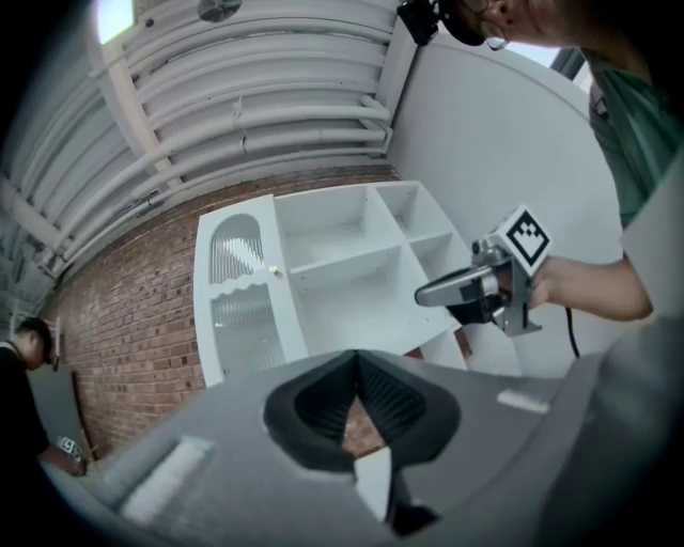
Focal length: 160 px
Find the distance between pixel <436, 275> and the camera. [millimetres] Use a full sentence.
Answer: The estimated depth of pixel <436, 275> from the camera is 784 millimetres.
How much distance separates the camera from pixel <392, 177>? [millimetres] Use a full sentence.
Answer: Pixel <392, 177> lies at roughly 1232 millimetres from the camera.
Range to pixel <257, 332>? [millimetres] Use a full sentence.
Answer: From the viewpoint of this photo, pixel <257, 332> is 380 millimetres away.
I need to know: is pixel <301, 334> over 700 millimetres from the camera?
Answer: no
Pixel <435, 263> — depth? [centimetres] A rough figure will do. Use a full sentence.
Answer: Looking through the camera, pixel <435, 263> is about 77 centimetres away.
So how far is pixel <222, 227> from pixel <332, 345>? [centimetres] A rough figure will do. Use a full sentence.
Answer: Measured in 3D, the distance from pixel <222, 227> to pixel <332, 345> is 61 centimetres.
